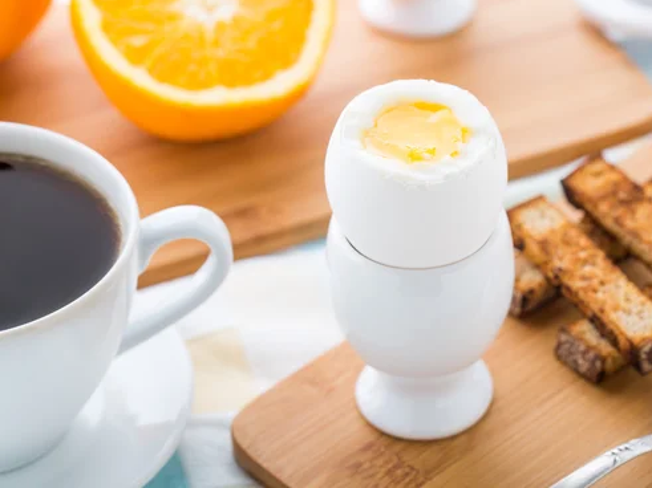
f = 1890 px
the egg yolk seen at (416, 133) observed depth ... 18 in
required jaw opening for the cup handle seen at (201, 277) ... 1 in
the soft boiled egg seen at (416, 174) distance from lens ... 17 in
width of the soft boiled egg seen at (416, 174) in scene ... 2 in
